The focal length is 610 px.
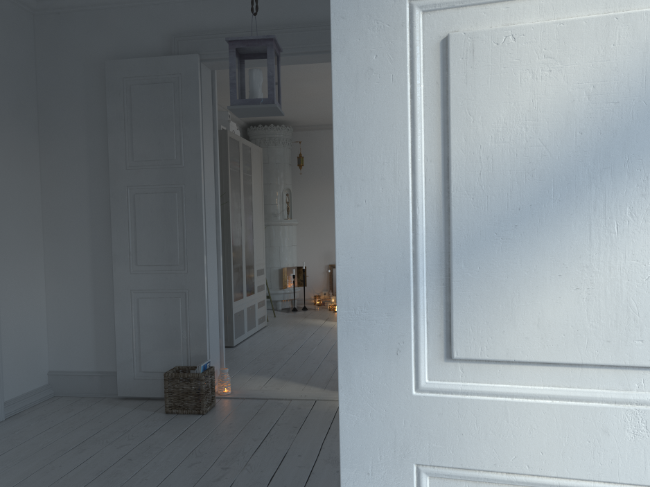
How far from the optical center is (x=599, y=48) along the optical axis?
2.85 ft

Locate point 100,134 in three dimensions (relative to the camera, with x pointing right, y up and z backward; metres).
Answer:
(-1.58, 0.76, -4.31)

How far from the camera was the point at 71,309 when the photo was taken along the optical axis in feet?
14.4

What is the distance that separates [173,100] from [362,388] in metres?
3.56

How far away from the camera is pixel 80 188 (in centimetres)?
435

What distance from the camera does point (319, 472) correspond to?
2.89 metres

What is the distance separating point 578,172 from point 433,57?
275 mm

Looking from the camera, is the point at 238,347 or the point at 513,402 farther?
the point at 238,347

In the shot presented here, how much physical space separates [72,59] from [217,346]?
7.48ft

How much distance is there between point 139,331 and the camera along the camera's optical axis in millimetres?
4227

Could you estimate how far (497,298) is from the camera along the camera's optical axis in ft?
3.01

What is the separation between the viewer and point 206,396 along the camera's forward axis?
393cm

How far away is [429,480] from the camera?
3.15ft

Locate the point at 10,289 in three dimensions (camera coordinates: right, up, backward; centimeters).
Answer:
(-208, -31, -401)

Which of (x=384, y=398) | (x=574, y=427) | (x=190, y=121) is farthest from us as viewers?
(x=190, y=121)

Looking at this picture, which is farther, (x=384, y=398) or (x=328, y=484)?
(x=328, y=484)

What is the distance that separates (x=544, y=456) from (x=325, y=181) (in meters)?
8.94

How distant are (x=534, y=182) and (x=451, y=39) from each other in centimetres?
25

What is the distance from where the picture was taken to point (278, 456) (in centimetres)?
311

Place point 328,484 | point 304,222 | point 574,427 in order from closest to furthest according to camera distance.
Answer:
point 574,427 < point 328,484 < point 304,222

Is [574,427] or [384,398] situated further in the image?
[384,398]

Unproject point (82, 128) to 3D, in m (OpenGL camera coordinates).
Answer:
(-1.72, 0.81, -4.33)

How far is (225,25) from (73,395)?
9.20ft
